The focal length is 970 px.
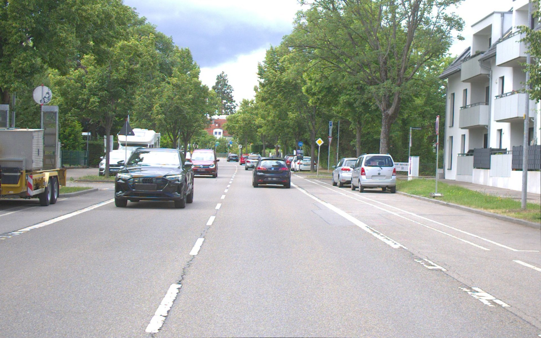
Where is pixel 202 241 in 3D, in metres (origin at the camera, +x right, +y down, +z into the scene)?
(-1.16, 1.32, 16.85)

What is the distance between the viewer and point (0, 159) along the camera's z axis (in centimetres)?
2402

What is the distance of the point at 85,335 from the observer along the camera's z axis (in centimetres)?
809

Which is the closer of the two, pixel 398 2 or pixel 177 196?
pixel 177 196

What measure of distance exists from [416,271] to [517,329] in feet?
13.9

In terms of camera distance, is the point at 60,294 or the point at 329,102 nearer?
the point at 60,294

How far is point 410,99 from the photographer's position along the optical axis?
201ft

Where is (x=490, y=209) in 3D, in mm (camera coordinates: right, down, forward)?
(6308, 1227, 27459)

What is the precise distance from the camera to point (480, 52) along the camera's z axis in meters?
58.4

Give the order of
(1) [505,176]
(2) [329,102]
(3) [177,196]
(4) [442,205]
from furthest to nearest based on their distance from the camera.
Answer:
(2) [329,102] → (1) [505,176] → (4) [442,205] → (3) [177,196]

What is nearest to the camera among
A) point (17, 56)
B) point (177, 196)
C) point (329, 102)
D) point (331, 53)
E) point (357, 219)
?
point (357, 219)

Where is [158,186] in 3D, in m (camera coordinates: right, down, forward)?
(-3.04, 0.58, 26.67)

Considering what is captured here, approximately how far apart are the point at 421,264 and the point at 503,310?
13.4ft

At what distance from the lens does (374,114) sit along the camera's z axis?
61.7 m

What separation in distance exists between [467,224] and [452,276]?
10.4 m

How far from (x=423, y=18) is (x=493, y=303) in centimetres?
4457

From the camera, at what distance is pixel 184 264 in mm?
13331

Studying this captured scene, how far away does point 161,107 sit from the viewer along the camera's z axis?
72375 mm

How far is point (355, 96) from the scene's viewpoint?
6147 cm

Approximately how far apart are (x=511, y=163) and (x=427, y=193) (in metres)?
10.7

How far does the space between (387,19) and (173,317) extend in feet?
152

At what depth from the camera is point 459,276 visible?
1285cm

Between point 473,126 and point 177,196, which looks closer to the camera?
point 177,196
